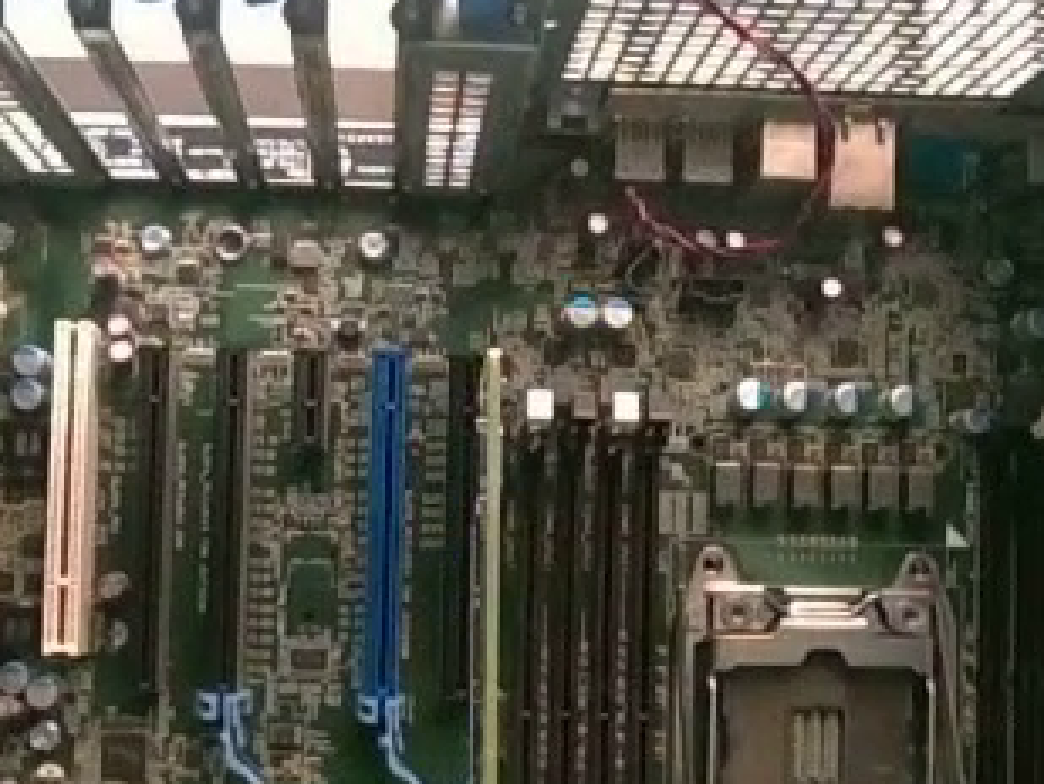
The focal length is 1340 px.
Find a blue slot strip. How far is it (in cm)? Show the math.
Pixel: (383, 711)
Edge pixels: (379, 349), (392, 775)
Size in pixels = sqrt((392 - 379)^2 + (775 - 349)^2) = 426 px
Actual size: about 11.0 cm
Depth = focal length * actual size / size in pixels = 1340 * 11.0 / 426 = 34.6 cm
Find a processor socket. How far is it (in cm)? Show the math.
Pixel: (812, 728)
Edge pixels: (677, 741), (937, 741)
Size in pixels = 937 - 677 = 260 px
Actual size: about 7.0 cm
Depth = focal length * actual size / size in pixels = 1340 * 7.0 / 260 = 36.1 cm
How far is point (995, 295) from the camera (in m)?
0.364
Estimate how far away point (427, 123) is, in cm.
29.8
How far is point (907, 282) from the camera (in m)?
0.364
